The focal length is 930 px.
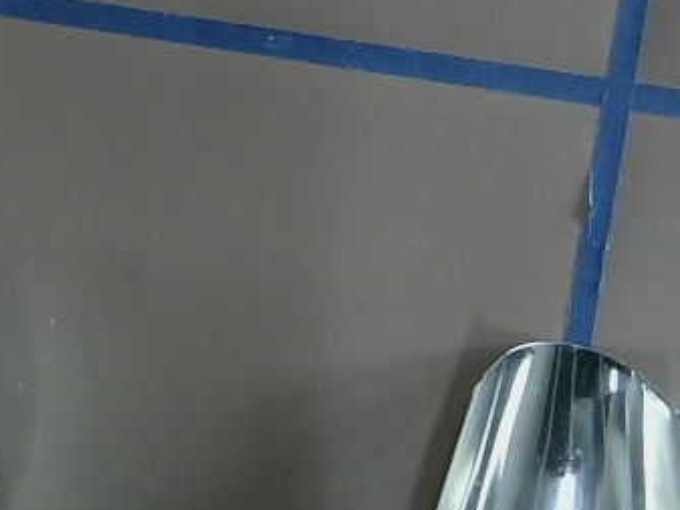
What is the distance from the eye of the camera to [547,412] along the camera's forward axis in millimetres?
323

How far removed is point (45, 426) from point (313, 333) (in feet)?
0.336

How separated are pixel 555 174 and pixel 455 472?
109mm

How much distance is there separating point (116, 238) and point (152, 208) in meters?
0.017

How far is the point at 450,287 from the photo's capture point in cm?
33.1

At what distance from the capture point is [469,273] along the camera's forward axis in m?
0.330

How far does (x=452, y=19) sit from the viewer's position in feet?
1.053

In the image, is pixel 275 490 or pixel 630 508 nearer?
pixel 630 508

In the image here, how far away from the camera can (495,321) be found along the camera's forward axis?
332mm

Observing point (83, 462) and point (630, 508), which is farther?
point (83, 462)

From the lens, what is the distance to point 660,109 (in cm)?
32.1

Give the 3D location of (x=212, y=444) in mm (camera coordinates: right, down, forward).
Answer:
(-45, 67, 342)

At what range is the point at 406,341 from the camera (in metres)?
0.334

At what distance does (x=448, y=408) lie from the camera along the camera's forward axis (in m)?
0.336

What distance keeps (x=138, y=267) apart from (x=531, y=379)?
5.65 inches

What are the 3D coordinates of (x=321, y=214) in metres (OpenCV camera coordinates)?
(-0.006, -0.014, 0.331)

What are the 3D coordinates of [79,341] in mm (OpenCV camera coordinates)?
(-93, 31, 341)

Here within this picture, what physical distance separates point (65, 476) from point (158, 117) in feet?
0.437

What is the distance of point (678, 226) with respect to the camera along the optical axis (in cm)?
32.5

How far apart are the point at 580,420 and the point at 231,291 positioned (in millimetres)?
129
